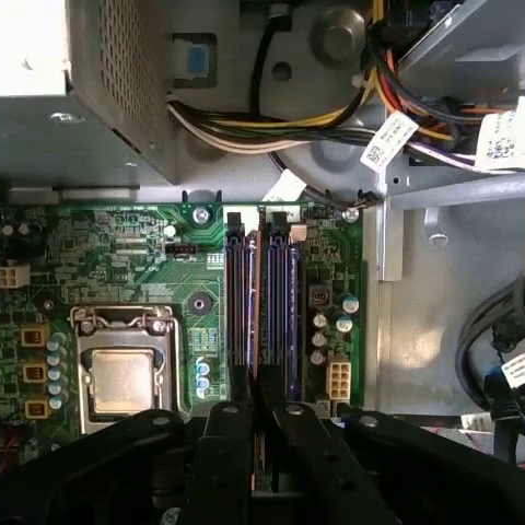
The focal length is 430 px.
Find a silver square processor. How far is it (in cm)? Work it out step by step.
Location: (123, 387)
Opposite edges: (92, 381), (153, 381)
Span in the image = 153 - 92 = 61 px
Physical span ~ 3.0 cm
Distance from the camera = focal length * physical span / span in the image = 430 * 3.0 / 61 = 21.1 cm
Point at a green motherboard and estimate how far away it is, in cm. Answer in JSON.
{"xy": [45, 323], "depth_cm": 21.6}
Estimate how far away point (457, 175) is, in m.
0.209
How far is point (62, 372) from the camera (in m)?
0.214
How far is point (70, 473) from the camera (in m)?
0.086
